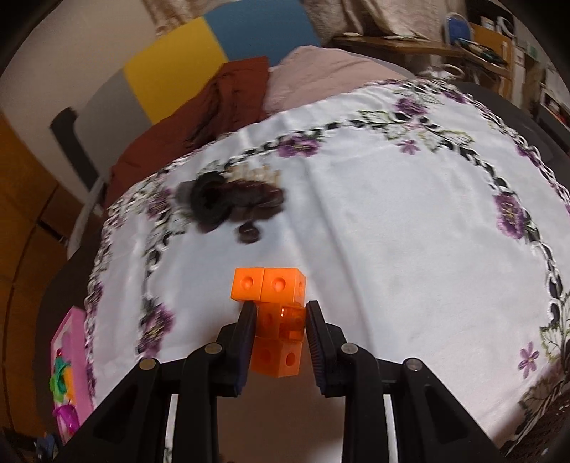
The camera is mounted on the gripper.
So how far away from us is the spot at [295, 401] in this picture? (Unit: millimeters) 125 mm
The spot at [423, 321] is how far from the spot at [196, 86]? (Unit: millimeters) 908 mm
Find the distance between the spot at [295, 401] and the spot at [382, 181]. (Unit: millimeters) 211 mm
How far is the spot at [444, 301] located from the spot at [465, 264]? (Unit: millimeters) 40 mm
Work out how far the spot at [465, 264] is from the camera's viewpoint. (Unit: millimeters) 131 mm
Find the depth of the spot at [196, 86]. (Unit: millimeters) 602 mm
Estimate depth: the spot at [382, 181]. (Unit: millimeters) 198 mm
